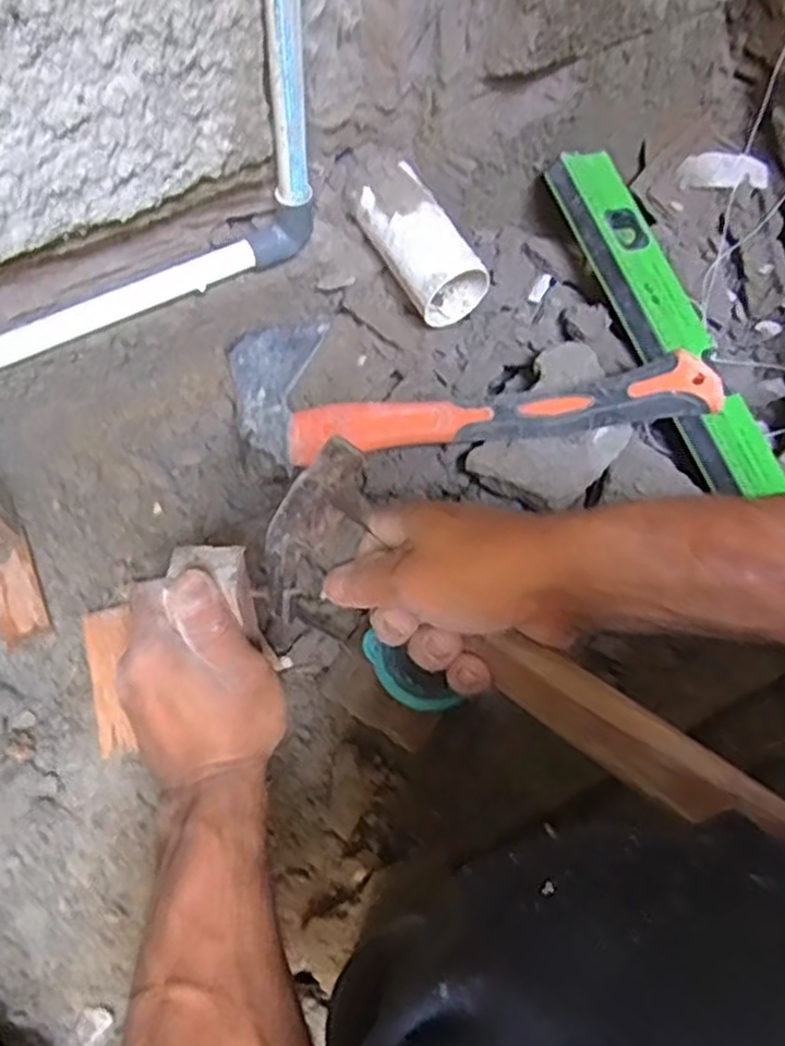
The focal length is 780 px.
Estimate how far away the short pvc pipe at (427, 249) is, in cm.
63.6
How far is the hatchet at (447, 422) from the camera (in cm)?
62.1
